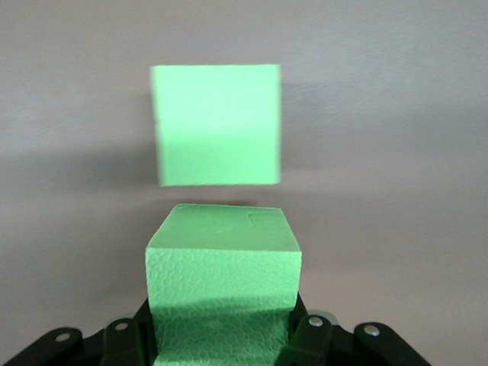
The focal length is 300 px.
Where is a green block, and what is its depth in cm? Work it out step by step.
Location: (217, 117)
Edge pixels: (155, 125), (279, 124)
Size in the image = √((279 − 155)² + (125 − 124)²) = 124 px
Actual size ≈ 6.2 cm
Depth = focal length × actual size / size in the image = 300 × 6.2 / 124 = 15.0 cm
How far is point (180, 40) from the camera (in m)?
0.194
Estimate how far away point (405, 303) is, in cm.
24.0
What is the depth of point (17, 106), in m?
0.201
